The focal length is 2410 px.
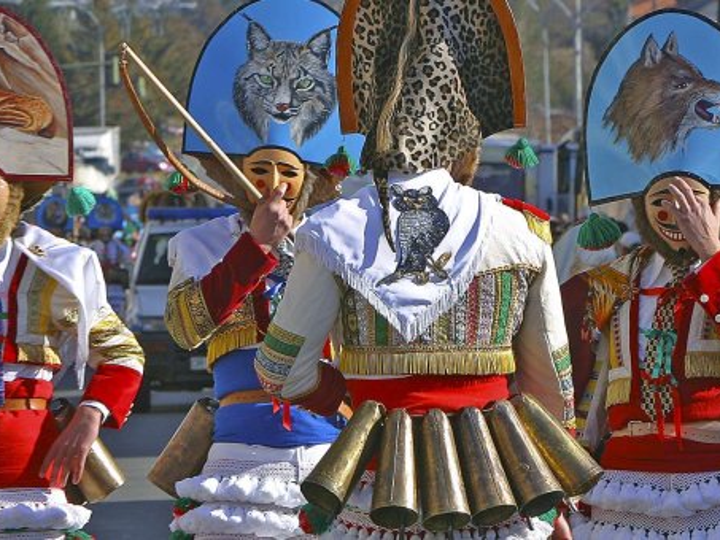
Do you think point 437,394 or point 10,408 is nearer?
point 437,394

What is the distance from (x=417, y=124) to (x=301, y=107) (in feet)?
8.11

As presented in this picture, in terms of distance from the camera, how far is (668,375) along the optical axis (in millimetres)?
8179

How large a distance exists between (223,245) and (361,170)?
165 centimetres

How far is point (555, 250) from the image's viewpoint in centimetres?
1222

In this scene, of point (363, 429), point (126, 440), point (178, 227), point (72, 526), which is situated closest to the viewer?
point (363, 429)

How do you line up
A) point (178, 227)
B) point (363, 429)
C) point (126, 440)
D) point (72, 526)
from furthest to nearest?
point (178, 227) → point (126, 440) → point (72, 526) → point (363, 429)

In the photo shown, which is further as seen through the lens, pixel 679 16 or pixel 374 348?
pixel 679 16

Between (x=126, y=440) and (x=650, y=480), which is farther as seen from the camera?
(x=126, y=440)

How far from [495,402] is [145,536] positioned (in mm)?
7616

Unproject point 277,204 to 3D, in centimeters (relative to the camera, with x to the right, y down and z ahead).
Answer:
(-26, -21, 766)

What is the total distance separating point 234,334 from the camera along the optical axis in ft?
27.6

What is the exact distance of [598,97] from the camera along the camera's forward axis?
28.5 feet

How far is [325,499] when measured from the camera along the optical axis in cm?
628

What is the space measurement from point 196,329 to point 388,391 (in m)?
1.80

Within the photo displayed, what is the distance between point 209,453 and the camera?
8475 millimetres

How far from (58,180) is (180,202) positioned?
22.8 metres

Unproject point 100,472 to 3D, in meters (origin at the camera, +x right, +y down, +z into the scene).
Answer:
(-0.84, 0.66, 7.79)

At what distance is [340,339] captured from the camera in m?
6.65

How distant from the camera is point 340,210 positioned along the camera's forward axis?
653cm

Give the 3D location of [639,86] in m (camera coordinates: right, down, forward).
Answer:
(0.99, -0.65, 8.56)

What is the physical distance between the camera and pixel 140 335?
2313 centimetres

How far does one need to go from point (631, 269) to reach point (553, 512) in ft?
6.67
